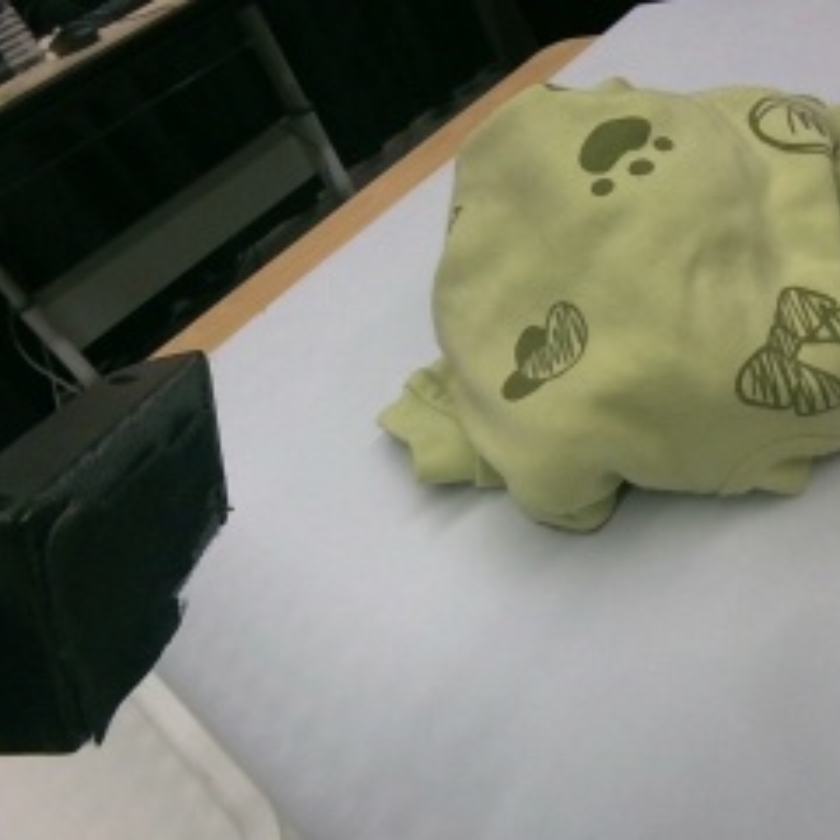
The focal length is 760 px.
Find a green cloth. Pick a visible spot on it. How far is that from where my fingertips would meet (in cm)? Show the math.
Where the fingertips would meet: at (558, 433), depth ≈ 11.2 cm
Green cloth: at (694, 278), depth ≈ 20.6 cm
Forward = object depth − fingertip depth = 20.6 − 11.2 = 9.4 cm
Right of the fingertips ≈ 4.6 cm
Down from the fingertips ≈ -4.1 cm
Distance = √(forward² + right² + down²) = √(9.4² + 4.6² + (-4.1)²) = 11.2 cm
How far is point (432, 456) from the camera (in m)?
0.267
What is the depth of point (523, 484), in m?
0.218
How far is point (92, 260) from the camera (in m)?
1.673
